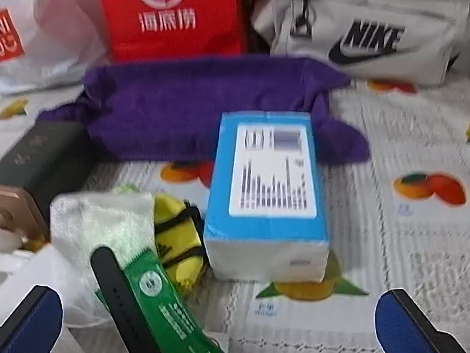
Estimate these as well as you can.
Operator: To pick up the blue tissue pack, how wide is it across?
Robot: about 8.7 cm
Operator: Looking at this photo, what's the depth of the grey Nike pouch?
Robot: about 47.2 cm
Operator: What depth does the camera see the green sachet at?
Robot: about 22.6 cm
Operator: Which is nearer in depth, the yellow-and-black sock or the black watch strap?
Robot: the black watch strap
